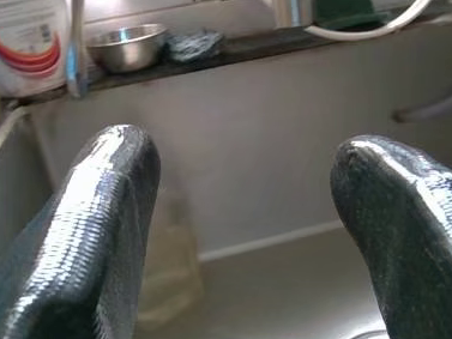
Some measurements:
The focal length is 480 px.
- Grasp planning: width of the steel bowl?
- Roughly 73 millimetres.
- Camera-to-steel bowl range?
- Roughly 472 millimetres.
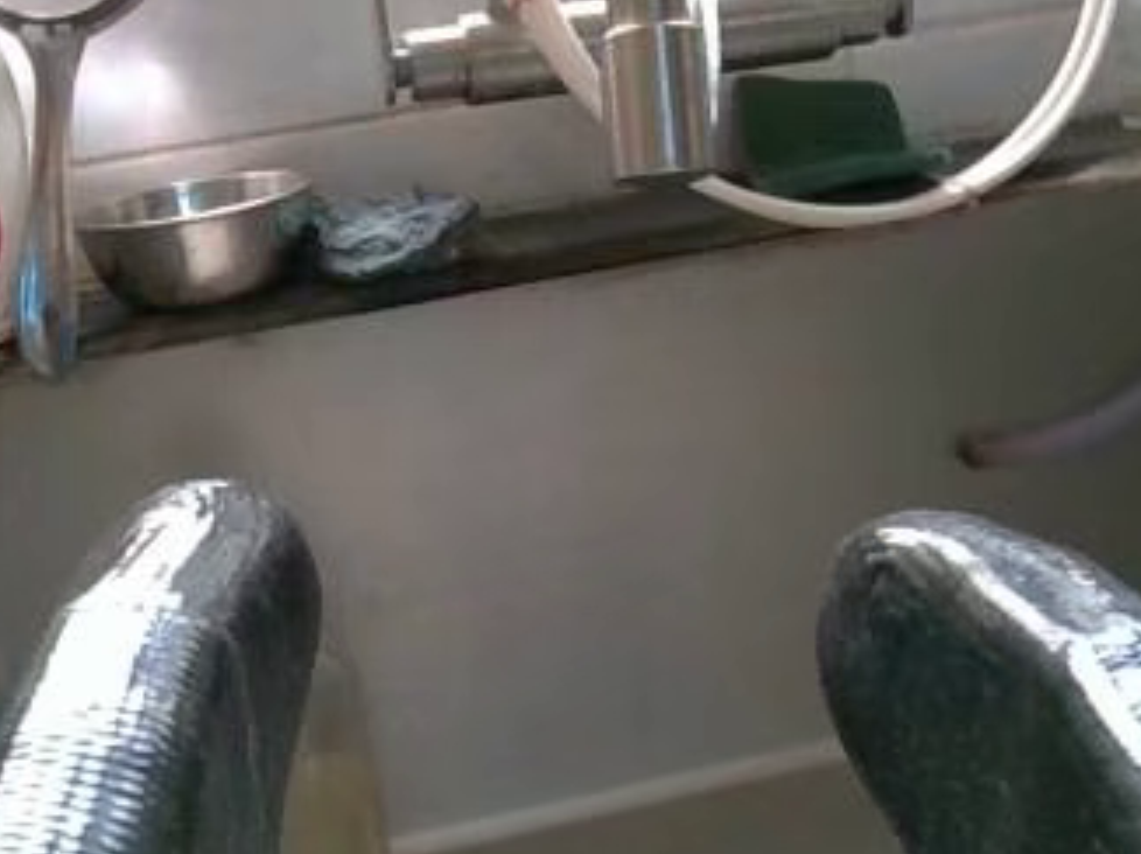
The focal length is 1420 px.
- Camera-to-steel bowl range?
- Roughly 482 millimetres.
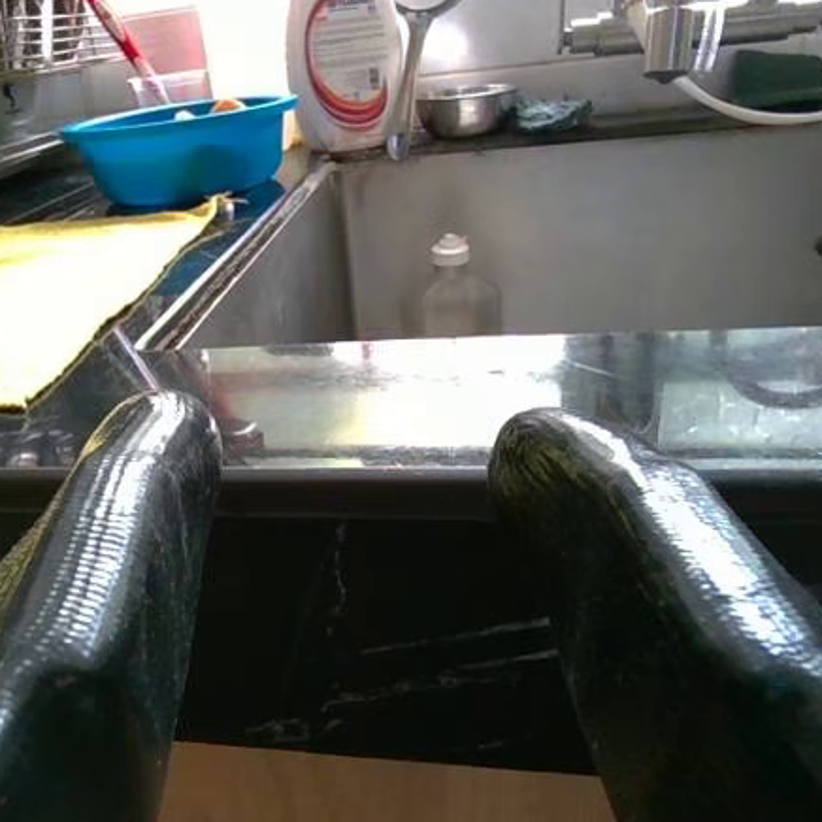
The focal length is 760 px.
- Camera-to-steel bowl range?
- Roughly 627 millimetres.
